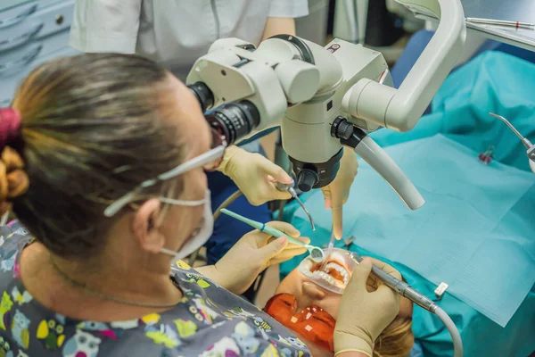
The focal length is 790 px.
How far away does the latex glove @ column 255, row 257 sit from the point where this was shot?
a. 2216 millimetres
b. 1127 millimetres
b
For the dental handpiece @ column 401, row 287, is its width over 30 millimetres?
a. No
b. Yes
a
Can you measure the latex glove @ column 255, row 257 to the dental handpiece @ column 401, row 287?
a. 214 millimetres
b. 65 millimetres
c. 118 millimetres
a
